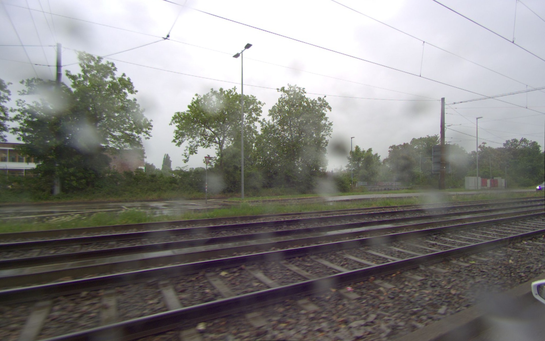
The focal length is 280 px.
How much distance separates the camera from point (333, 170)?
43.8 meters

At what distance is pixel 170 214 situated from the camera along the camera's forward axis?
9.29 m

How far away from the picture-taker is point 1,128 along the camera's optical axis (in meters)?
19.9

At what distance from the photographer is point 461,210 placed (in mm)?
11660

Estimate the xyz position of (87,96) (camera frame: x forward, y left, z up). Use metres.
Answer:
(24.09, 16.17, 6.33)

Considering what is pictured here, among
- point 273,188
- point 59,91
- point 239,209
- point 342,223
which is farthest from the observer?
point 273,188

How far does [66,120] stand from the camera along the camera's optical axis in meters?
20.5

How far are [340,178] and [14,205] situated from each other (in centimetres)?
3685

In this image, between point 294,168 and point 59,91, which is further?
point 294,168

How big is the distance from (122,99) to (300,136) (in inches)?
827

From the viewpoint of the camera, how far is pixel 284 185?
118ft

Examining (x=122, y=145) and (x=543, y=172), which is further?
(x=543, y=172)

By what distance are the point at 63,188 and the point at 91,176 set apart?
2.27 meters

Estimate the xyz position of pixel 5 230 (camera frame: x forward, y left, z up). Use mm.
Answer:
(6553, 6311, -1310)

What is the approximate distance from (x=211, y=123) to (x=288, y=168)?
11959 millimetres

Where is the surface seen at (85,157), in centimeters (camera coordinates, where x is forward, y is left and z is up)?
(2342, 1587, 122)

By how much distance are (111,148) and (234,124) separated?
11.3m

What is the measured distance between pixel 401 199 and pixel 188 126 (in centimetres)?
2270

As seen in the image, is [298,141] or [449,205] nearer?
[449,205]

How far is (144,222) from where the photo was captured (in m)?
7.97

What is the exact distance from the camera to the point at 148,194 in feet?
82.8

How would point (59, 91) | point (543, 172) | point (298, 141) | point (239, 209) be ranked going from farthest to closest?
point (543, 172) → point (298, 141) → point (59, 91) → point (239, 209)

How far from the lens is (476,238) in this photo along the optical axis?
22.4ft
